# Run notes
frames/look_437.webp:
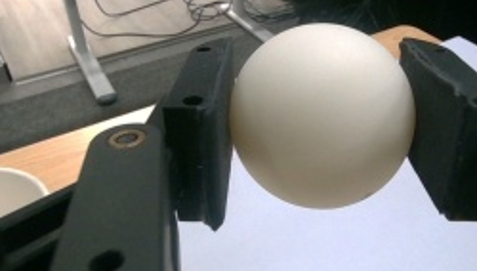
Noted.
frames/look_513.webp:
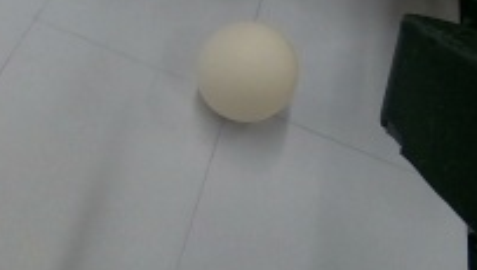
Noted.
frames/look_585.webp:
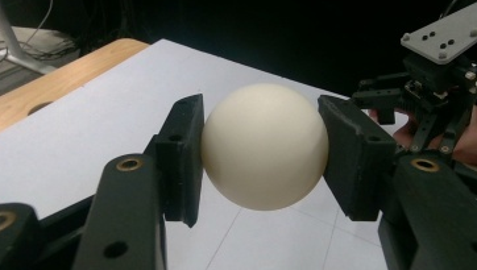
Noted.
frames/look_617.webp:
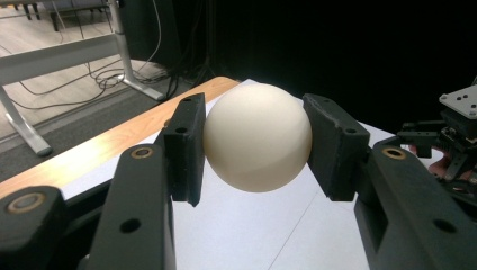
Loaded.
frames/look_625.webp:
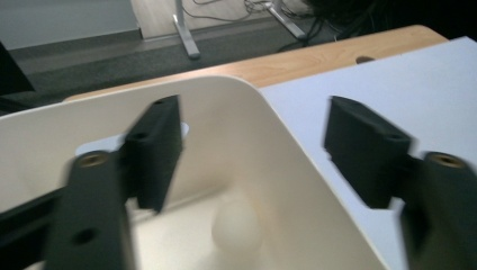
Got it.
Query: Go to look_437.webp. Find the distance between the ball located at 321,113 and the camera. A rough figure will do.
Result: 92mm
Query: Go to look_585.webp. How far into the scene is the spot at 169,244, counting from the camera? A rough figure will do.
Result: 256mm
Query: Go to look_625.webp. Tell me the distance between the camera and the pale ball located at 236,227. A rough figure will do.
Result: 241mm
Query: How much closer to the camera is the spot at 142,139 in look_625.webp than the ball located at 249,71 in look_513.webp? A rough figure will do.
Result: 114mm
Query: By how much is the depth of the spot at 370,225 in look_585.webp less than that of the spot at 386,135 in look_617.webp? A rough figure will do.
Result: 214mm
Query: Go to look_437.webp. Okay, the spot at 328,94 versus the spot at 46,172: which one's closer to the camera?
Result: the spot at 328,94
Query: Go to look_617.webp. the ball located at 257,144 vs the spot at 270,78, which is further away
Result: the spot at 270,78
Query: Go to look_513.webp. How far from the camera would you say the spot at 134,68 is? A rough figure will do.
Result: 215mm
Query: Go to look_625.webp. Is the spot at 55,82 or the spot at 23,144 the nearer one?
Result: the spot at 23,144
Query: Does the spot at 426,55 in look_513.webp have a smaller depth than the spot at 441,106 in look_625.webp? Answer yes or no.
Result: yes
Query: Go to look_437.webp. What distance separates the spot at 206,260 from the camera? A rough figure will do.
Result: 332mm
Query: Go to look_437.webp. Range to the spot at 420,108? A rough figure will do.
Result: 96mm
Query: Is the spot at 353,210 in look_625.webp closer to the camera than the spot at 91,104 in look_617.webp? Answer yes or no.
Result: yes
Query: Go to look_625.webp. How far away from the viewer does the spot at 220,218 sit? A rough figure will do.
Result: 251mm
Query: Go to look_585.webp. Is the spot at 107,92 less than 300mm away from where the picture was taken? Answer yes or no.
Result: no
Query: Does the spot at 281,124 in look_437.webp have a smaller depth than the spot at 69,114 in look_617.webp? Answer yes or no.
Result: yes
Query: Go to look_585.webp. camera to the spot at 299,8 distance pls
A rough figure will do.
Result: 1082mm
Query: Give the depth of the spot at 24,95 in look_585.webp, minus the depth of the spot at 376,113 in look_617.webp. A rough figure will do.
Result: -713mm
